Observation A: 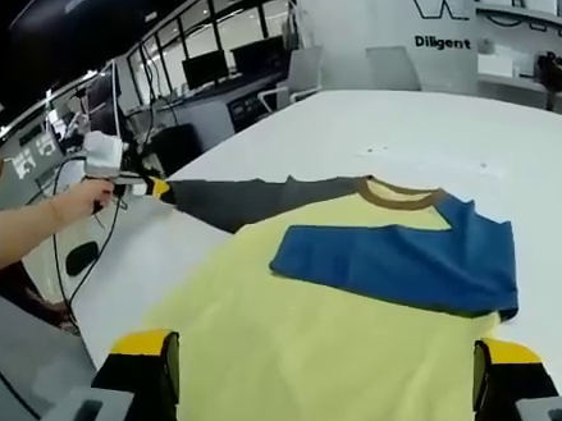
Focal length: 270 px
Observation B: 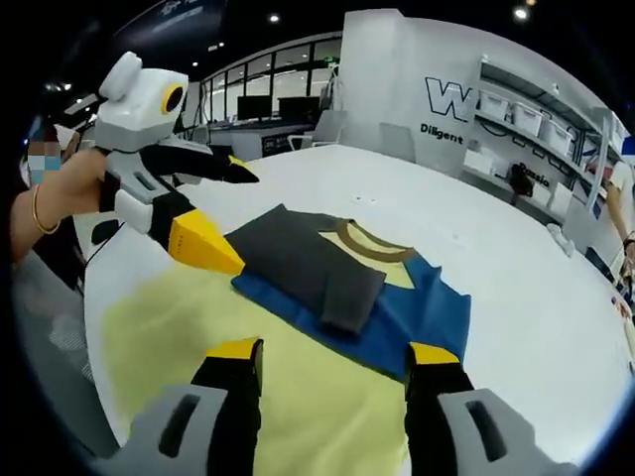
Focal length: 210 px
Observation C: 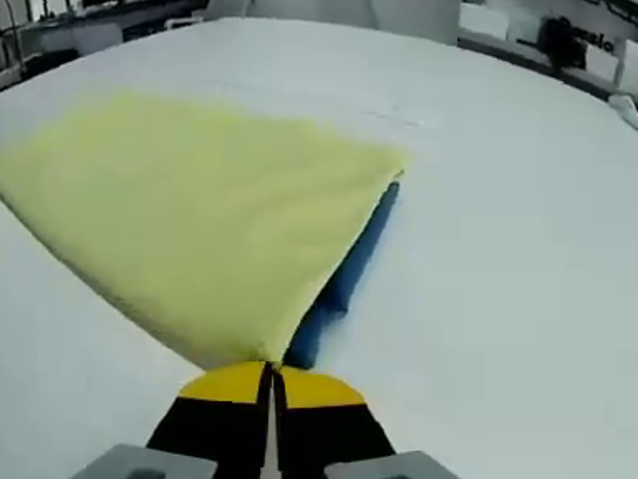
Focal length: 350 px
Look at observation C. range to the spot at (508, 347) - 150mm
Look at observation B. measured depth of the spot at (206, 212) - 373mm
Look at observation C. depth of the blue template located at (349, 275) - 165mm
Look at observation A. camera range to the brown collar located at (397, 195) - 371mm
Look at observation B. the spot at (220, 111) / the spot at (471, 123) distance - 5638mm
